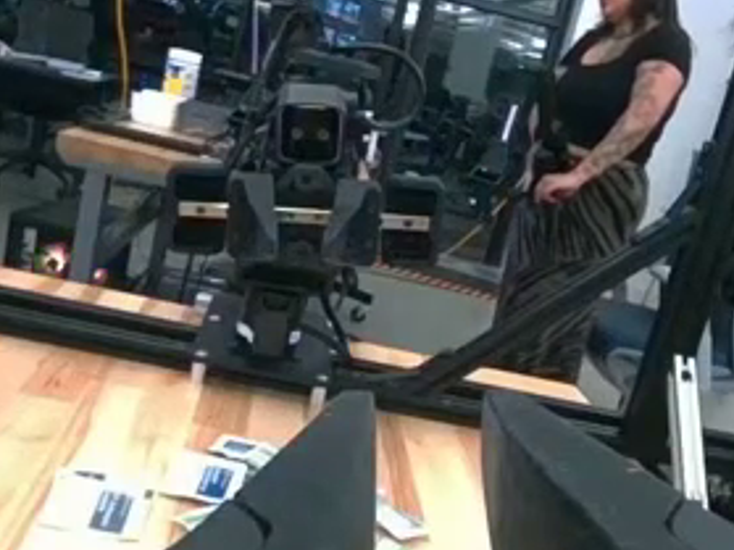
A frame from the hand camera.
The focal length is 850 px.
> Tell me the distance between the surface at column 685, row 490 and the surface at column 177, row 11.
(A) 407.8 centimeters
(B) 572.5 centimeters
A
> Along the camera's viewing axis, how much farther is the surface at column 530, row 9 than the surface at column 622, row 427?
(A) 741.1 centimeters
(B) 192.5 centimeters
(C) 377.7 centimeters
C
> Quick one: the surface at column 685, row 490 or the surface at column 490, row 17, which is farther out from the camera?
(A) the surface at column 490, row 17
(B) the surface at column 685, row 490
A
